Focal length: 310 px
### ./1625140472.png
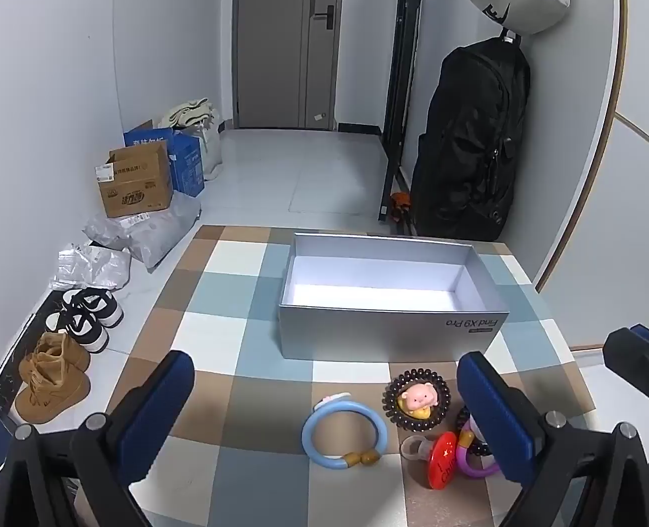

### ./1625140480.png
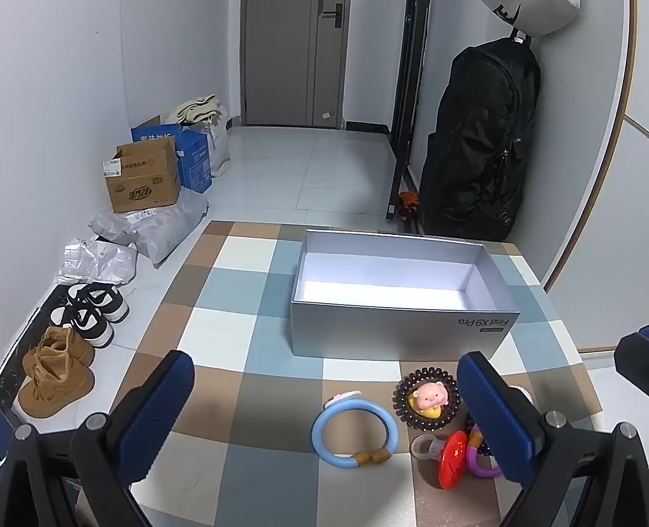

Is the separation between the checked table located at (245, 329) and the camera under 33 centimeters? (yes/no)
Yes.

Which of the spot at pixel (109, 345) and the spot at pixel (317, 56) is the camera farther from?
The spot at pixel (317, 56).

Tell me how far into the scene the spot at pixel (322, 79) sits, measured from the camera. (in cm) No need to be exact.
212 centimeters.

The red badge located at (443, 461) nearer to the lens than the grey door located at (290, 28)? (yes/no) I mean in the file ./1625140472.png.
Yes.

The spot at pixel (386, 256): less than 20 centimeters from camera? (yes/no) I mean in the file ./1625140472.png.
No.

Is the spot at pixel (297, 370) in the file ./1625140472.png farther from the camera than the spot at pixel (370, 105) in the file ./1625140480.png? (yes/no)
No.

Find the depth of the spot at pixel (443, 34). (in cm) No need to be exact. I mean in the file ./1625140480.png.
89 centimeters.

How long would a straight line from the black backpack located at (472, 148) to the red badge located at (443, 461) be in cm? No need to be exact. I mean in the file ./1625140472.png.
48 centimeters.

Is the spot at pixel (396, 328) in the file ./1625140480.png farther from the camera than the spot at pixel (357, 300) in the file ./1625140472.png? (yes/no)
No.

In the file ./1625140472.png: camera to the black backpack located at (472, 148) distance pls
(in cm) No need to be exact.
46 centimeters.

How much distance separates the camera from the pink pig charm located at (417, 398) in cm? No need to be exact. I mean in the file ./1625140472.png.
20 centimeters.

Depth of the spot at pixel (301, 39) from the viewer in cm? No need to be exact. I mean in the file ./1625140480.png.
191 centimeters.

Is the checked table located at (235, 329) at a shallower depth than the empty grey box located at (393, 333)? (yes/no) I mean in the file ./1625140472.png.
No.

